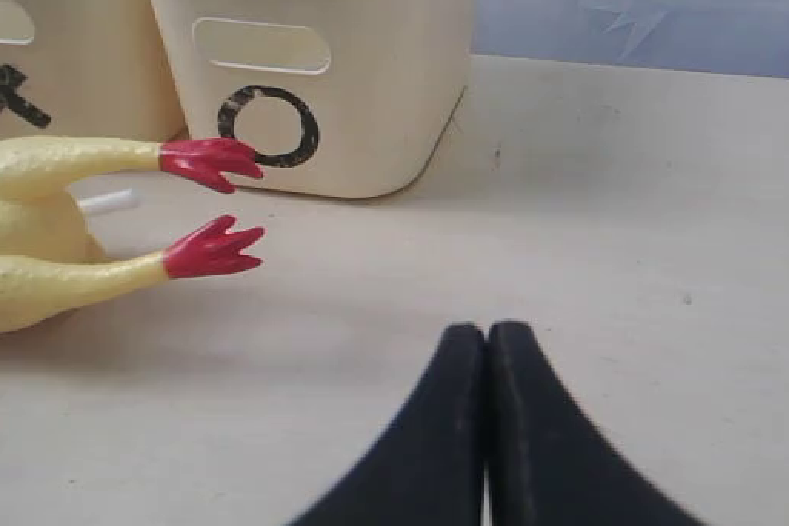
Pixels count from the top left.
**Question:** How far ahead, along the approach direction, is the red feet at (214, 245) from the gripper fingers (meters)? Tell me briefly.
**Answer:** 0.201 m along the approach axis.

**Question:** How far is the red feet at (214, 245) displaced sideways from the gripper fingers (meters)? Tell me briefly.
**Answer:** My estimate is 0.116 m left.

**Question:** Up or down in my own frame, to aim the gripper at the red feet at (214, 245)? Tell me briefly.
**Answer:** Go down.

